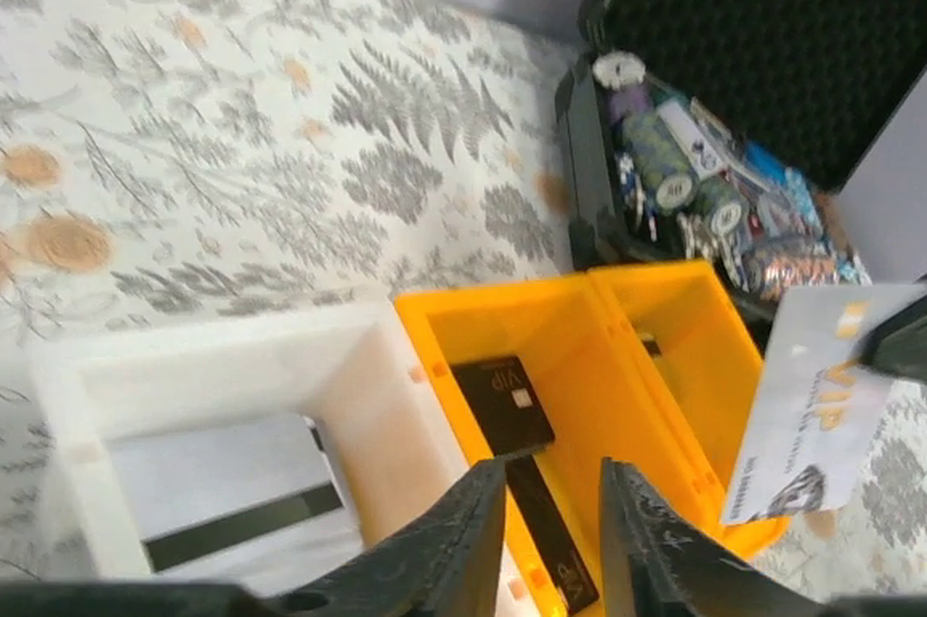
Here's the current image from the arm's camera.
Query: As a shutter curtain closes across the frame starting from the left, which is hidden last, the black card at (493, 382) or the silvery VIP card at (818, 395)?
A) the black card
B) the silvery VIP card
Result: B
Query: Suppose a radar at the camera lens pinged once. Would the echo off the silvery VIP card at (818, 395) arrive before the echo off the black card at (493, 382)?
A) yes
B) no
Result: A
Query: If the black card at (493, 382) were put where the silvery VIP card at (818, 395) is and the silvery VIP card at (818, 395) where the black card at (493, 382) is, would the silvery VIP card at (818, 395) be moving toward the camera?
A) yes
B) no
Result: B
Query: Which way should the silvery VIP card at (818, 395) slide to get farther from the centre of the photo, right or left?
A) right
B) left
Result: A
